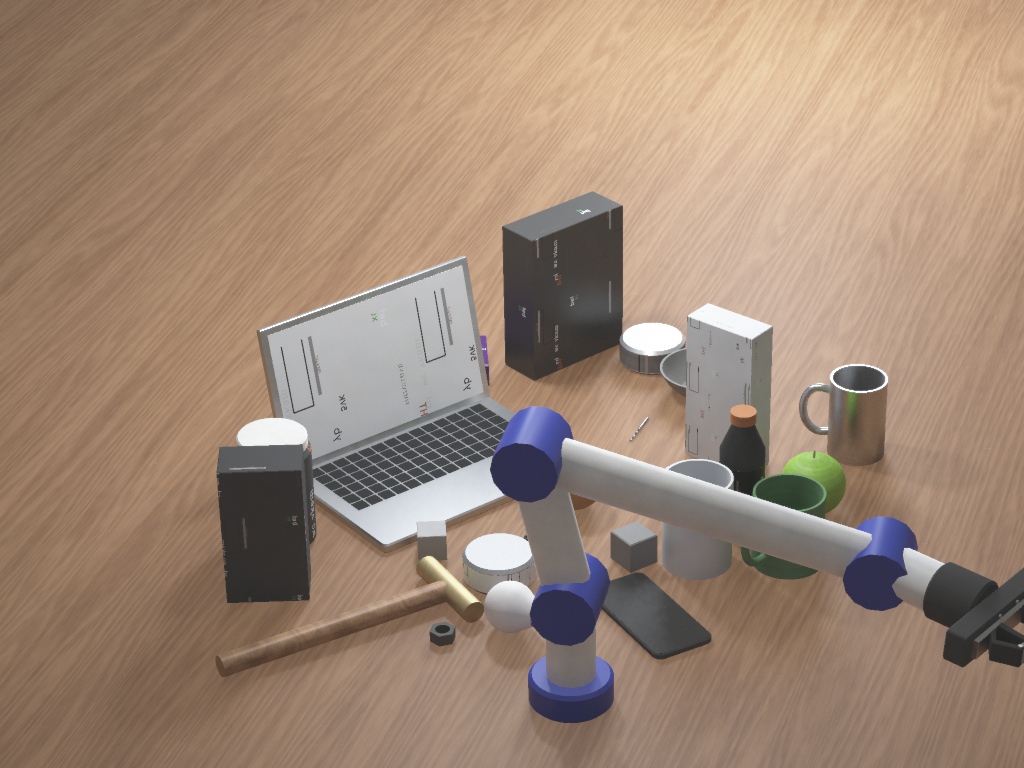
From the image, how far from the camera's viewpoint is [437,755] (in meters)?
2.897

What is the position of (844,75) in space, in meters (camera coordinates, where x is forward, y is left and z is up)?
(4.428, -0.529, 0.491)

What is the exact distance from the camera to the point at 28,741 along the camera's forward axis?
9.616ft

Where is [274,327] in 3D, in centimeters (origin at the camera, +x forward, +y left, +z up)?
(331.7, 28.3, 6.7)

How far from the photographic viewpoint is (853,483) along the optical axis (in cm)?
335.1

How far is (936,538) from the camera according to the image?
324.1 cm

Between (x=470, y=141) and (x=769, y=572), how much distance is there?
1.261 m

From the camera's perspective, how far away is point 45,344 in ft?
12.123

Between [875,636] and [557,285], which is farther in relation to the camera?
[557,285]

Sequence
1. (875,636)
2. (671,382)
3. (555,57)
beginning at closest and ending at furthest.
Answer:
1. (875,636)
2. (671,382)
3. (555,57)

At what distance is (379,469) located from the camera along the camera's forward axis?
3.375 m

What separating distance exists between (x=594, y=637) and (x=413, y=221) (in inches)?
47.37

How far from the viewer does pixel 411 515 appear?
129.29 inches

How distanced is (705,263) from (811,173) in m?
0.335

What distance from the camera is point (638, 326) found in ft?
11.923

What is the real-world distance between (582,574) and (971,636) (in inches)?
15.85

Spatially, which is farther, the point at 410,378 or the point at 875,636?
the point at 410,378

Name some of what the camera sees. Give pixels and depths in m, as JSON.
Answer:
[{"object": "box", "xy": [725, 377], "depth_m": 3.323}, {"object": "phone", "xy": [653, 617], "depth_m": 3.096}]
